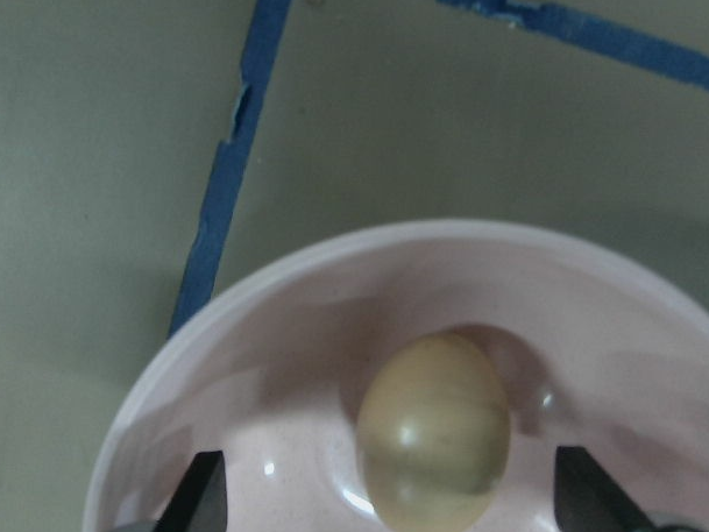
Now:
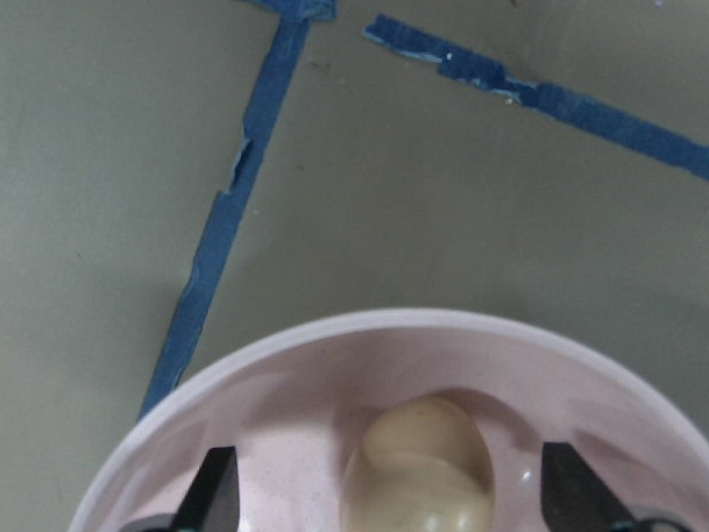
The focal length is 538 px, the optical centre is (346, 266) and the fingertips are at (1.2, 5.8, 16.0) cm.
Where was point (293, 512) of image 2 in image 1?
[318, 462]
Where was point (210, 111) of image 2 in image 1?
[206, 58]
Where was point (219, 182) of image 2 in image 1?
[220, 131]
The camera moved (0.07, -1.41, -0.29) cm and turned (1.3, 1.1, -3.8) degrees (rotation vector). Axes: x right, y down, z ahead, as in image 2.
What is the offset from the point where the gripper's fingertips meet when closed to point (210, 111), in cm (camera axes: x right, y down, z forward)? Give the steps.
Same point in image 1: (206, 58)
Lens distortion: small
Corrected for the turn = (206, 58) rotated by (-1.3, -1.1, 3.8) degrees = (210, 62)
Shift in y = 62 - 111 = -49 px
Pixels from centre = 62 - 266 = -204 px
Depth = (focal length * move down - pixels from centre * move ahead) / shift = (538 * (-1.41) - (-204) * (-0.29)) / (-49) = (-758.58 - 59.16) / (-49) = -817.74 / (-49) = 16.7 cm
Right of the camera = (x - centre x) * depth / focal length = (210 - 346) * 16.7 / 538 = -4.2 cm
Down from the camera = (y - centre y) * depth / focal length = (111 - 266) * 16.7 / 538 = -4.8 cm
Offset = (right, down, depth) - fingertips = (-4.2, -4.8, 16.7) - (1.2, 5.8, 16.0) = (-5.4, -10.6, 0.7) cm
Between the fingers? no
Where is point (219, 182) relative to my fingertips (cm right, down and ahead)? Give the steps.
Same point in image 1: (220, 131)
Lens distortion: small
Corrected for the turn = (220, 131) rotated by (-1.3, -1.1, 3.8) degrees = (219, 135)
Shift in y = 135 - 182 = -47 px
Pixels from centre = 135 - 266 = -131 px
Depth = (focal length * move down - pixels from centre * move ahead) / shift = (538 * (-1.41) - (-131) * (-0.29)) / (-47) = (-758.58 - 37.99) / (-47) = -796.57 / (-47) = 16.9 cm
Right of the camera = (x - centre x) * depth / focal length = (219 - 346) * 16.9 / 538 = -4.0 cm
Down from the camera = (y - centre y) * depth / focal length = (182 - 266) * 16.9 / 538 = -2.6 cm
Offset = (right, down, depth) - fingertips = (-4.0, -2.6, 16.9) - (1.2, 5.8, 16.0) = (-5.2, -8.4, 0.9) cm
Between the fingers? no
